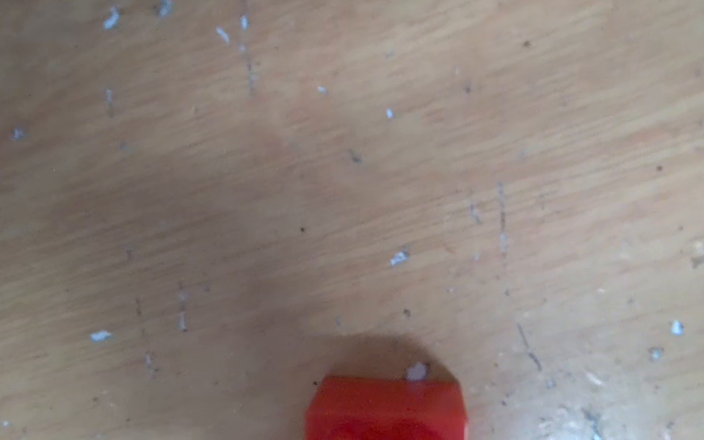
So how far away from us is the spot at pixel <48, 76> in this picture in cm? Format: JSON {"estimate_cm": 10.8}
Estimate how far from the lens the spot at pixel <442, 12> is. Give it in cm. Format: JSON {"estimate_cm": 9.9}
What's the distance to the spot at pixel <335, 232> from the camera position in cm? Format: JSON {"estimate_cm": 10.4}
Tell me the distance between the camera and the spot at pixel <282, 301>. Give it in cm. Format: JSON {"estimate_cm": 10.6}
Report the depth value at the spot at pixel <415, 148>. Give it in cm. Format: JSON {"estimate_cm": 10.1}
How far does the camera sit from the spot at pixel <316, 90> in cm? Format: JSON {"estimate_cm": 10.3}
From the viewpoint of this shot, is the spot at pixel <463, 298> under 4.2 centimetres away? Format: JSON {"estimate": false}
